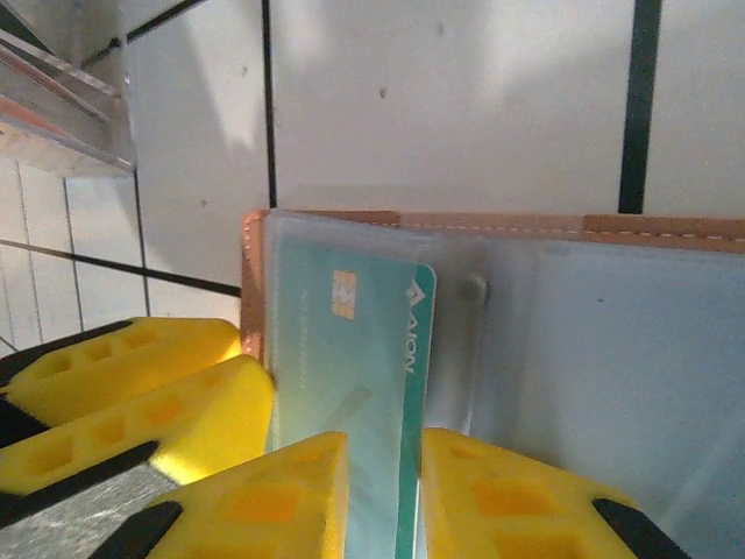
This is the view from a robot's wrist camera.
Looking at this photo, which direction (right or left) should the gripper shift to line up with the card holder at 617,351?
a) right b) left
a) right
To get the card holder at 617,351 over to the teal card at 350,373, would it have to go right or left in the image?
a) left b) right
a) left
